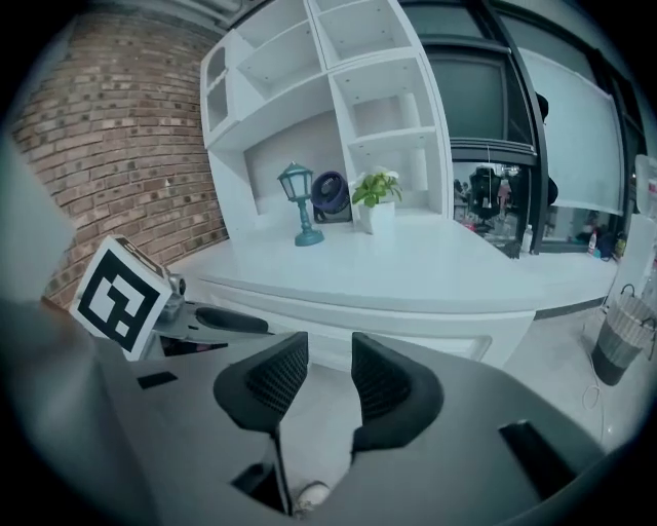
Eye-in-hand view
What is the distance between the camera and the purple fan near (331, 192) (mm)? Leave out the unit.
=> 556
How far is the point at (330, 134) from me, looking through this camera (mm)? Leave out the unit.
=> 649
What distance is the point at (268, 142) from the camera at (mm)? Leave out the unit.
=> 767
